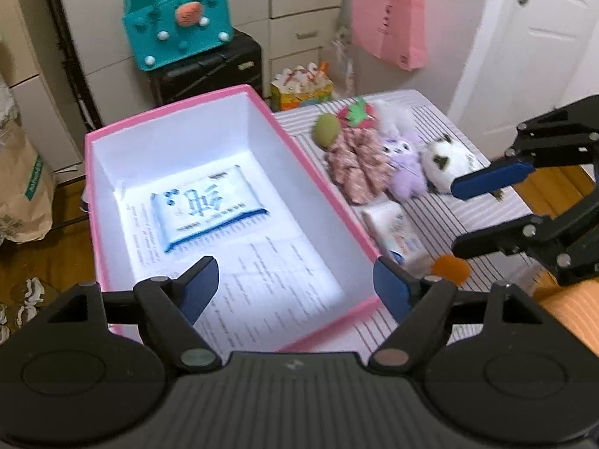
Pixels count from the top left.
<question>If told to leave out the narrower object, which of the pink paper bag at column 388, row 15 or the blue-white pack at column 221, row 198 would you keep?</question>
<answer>The pink paper bag.</answer>
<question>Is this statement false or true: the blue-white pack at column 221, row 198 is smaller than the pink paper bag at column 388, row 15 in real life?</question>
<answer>True.</answer>
